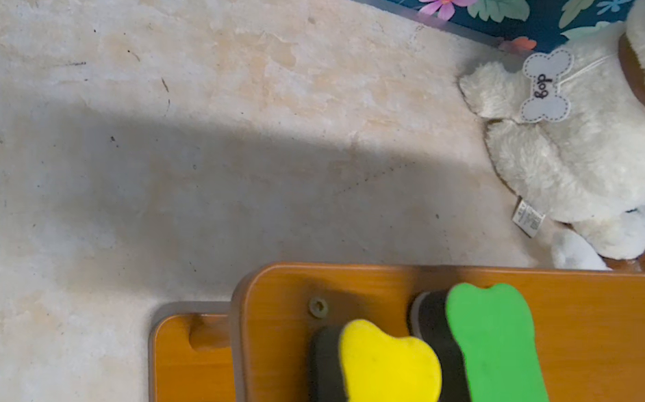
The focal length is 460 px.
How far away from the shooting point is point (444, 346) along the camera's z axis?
17.8 cm

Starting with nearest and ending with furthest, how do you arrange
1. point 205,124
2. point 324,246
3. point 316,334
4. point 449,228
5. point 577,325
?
point 316,334 → point 577,325 → point 205,124 → point 324,246 → point 449,228

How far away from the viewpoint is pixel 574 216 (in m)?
0.486

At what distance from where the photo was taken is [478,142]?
0.502m

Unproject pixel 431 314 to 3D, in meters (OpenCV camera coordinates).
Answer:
(0.036, 0.039, 0.183)

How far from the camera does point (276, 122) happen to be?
37.8cm

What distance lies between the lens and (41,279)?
9.48 inches

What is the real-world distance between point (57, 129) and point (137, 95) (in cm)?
6.4

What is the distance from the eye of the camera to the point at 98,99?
0.980 feet

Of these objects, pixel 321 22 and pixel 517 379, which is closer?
pixel 517 379

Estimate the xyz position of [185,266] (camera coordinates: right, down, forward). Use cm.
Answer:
(-9.2, 4.1, 29.5)

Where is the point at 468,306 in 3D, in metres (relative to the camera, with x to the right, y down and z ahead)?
(0.049, 0.036, 0.183)

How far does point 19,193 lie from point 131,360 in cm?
12.0

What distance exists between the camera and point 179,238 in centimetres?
29.9

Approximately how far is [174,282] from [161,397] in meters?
0.068

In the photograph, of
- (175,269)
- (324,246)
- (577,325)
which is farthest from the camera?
(324,246)

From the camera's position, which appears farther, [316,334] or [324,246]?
[324,246]

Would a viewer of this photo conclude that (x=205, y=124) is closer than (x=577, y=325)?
No

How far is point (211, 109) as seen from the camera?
0.348 metres

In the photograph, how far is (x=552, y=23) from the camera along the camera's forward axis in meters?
0.604

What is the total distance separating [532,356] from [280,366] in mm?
93

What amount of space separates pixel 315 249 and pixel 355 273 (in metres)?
0.175

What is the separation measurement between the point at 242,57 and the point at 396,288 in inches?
10.04
